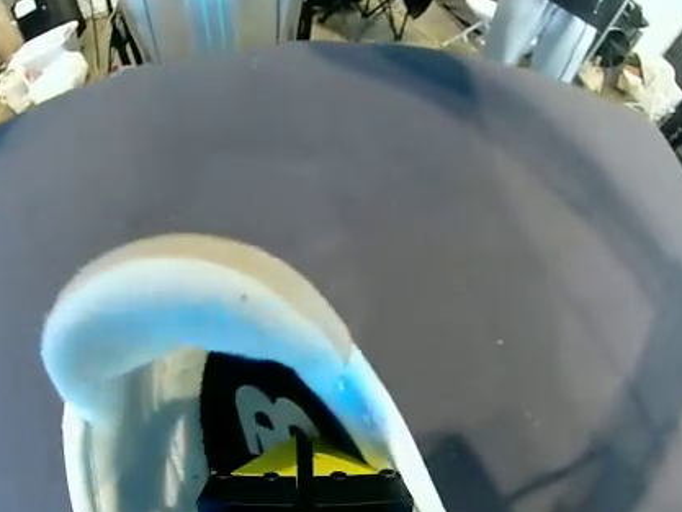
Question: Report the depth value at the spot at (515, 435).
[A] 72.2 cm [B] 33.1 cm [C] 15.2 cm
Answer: [C] 15.2 cm

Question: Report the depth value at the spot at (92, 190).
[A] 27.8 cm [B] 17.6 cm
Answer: [B] 17.6 cm

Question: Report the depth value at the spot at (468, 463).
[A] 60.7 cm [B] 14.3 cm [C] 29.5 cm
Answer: [B] 14.3 cm

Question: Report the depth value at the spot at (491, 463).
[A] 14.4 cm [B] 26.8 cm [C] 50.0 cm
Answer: [A] 14.4 cm

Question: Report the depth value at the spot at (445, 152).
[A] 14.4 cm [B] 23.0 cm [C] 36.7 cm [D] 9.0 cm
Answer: [B] 23.0 cm

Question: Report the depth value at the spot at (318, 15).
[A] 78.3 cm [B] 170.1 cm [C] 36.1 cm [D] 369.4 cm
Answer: [B] 170.1 cm

